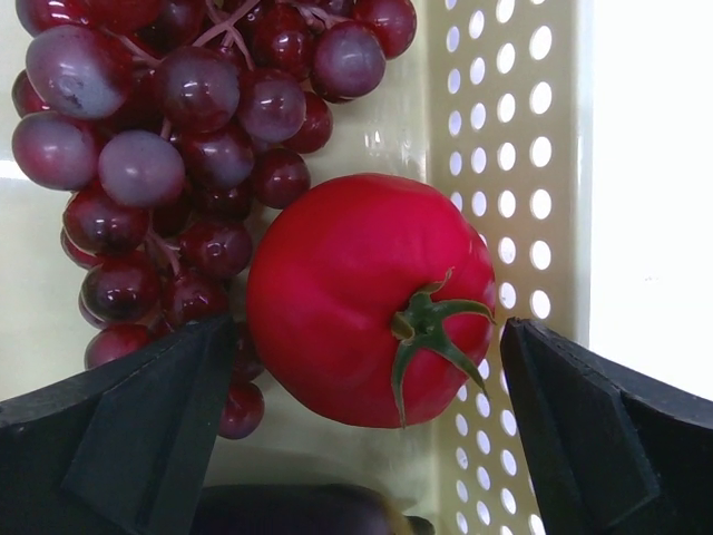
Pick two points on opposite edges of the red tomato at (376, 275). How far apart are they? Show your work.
Real span ≈ 7.3 cm
Endpoints: (324, 416), (413, 180)
Span in pixels = √((413 − 324)² + (416 − 180)²) = 252 px
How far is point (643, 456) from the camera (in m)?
0.069
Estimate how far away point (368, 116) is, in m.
0.190
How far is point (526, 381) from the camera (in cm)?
11.9
